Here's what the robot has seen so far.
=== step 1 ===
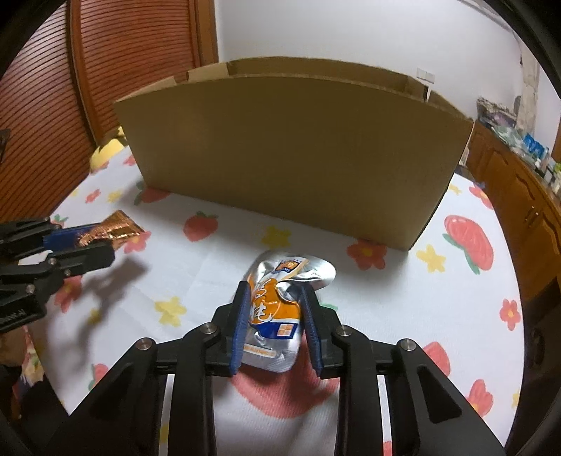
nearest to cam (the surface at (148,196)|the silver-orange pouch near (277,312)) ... silver-orange pouch near (277,312)
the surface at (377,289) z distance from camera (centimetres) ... 14
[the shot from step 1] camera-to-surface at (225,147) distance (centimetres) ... 15
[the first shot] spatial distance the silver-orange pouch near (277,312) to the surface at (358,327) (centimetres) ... 6
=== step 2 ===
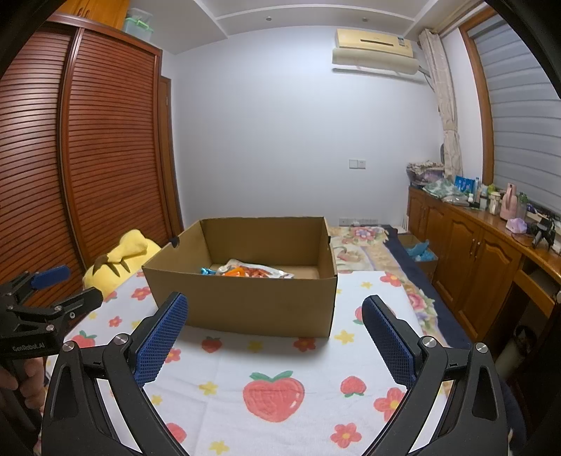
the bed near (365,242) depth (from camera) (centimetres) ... 127
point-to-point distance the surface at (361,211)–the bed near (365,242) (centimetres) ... 95
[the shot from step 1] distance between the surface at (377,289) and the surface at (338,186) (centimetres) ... 8
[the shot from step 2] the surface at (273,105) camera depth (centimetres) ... 185
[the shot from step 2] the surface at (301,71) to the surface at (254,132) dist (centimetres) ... 80
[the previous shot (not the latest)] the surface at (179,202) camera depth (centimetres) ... 22
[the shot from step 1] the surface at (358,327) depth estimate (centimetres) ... 13
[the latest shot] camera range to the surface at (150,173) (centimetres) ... 113
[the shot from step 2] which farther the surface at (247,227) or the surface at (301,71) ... surface at (301,71)
